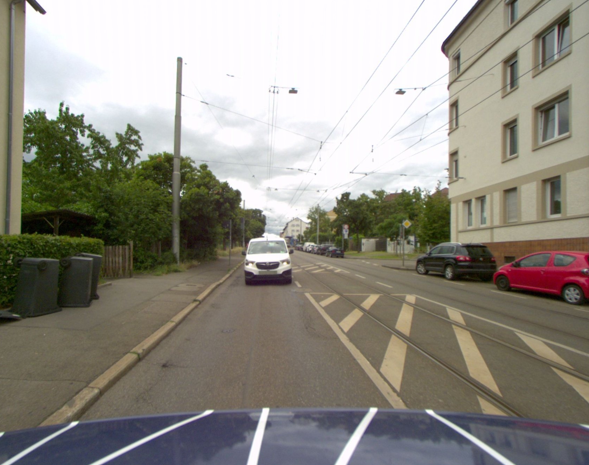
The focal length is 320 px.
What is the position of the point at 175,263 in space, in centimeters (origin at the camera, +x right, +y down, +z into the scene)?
(-599, 153, 1527)

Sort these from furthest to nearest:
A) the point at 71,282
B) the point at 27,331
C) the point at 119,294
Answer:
the point at 119,294, the point at 71,282, the point at 27,331

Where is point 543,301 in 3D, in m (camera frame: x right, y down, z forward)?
(7.55, 2.17, 10.46)

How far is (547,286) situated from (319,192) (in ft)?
117

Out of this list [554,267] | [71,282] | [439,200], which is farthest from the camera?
[439,200]

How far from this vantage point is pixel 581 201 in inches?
521

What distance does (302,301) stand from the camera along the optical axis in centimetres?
910

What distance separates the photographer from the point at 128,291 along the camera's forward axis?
897 cm

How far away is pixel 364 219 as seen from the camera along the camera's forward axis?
47490mm

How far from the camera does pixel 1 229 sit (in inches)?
322

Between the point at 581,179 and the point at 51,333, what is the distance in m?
17.4

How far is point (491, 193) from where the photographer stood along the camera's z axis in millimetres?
18140

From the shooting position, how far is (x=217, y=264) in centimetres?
2089

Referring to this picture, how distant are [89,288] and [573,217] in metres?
16.9

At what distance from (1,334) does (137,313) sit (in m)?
2.34

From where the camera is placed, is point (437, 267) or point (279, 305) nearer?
point (279, 305)

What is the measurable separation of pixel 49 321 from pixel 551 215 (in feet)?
59.7

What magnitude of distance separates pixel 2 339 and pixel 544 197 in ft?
61.4

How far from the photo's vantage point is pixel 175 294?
8924mm

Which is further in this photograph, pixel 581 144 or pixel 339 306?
pixel 581 144

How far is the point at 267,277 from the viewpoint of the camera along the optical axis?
1187 centimetres

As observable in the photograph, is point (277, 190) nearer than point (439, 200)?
Yes

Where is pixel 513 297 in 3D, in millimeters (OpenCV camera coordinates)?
(7154, 2181, 11167)
